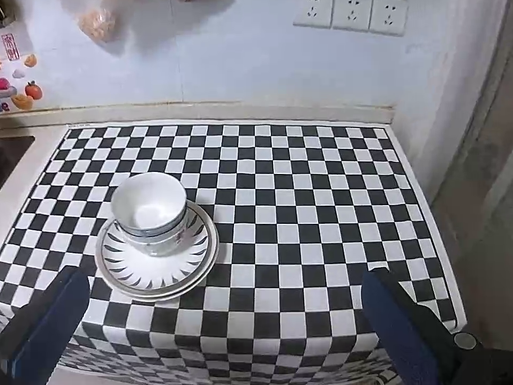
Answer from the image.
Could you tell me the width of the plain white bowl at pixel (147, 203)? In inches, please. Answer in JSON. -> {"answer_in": 4.1}
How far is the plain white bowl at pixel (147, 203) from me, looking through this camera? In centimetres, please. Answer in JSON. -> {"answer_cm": 44.4}
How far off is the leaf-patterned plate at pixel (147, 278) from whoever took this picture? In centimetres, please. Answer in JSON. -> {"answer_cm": 44.8}
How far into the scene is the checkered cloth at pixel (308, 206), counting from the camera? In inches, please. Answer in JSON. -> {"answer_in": 22.2}
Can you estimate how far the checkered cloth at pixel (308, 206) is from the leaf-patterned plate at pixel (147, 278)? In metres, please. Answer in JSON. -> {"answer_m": 0.298}
